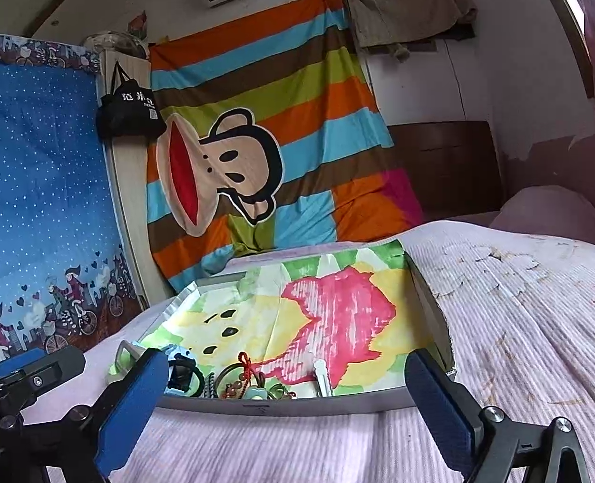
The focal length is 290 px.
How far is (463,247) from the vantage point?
0.38 meters

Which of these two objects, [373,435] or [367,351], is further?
[367,351]

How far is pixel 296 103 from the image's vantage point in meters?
1.49

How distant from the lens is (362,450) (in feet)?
0.55

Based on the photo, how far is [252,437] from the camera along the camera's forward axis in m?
0.19

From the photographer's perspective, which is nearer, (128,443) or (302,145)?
(128,443)

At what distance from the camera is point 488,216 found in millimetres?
1262

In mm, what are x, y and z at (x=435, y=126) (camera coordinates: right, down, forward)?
(766, -654, 1411)

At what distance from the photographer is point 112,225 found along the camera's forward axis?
110.4 centimetres

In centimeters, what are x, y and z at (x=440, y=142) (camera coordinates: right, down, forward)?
(78.9, -56.1, 141.5)

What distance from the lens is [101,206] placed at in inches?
40.87

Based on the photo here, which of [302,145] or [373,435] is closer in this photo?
[373,435]

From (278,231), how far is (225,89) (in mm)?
934

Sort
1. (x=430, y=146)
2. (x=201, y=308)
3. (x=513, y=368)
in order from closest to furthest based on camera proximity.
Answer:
1. (x=513, y=368)
2. (x=201, y=308)
3. (x=430, y=146)

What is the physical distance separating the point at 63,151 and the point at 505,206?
1.74 m

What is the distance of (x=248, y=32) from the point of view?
1.44m

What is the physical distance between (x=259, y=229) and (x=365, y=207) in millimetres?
494

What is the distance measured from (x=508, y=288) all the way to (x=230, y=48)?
181.5cm

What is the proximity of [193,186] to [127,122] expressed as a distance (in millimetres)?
474

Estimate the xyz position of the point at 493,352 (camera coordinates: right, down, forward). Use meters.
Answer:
(0.179, 0.095, 0.206)

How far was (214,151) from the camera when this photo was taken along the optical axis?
1471 millimetres

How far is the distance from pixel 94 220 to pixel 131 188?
36.1cm

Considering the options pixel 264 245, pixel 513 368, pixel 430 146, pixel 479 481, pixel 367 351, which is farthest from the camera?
pixel 430 146
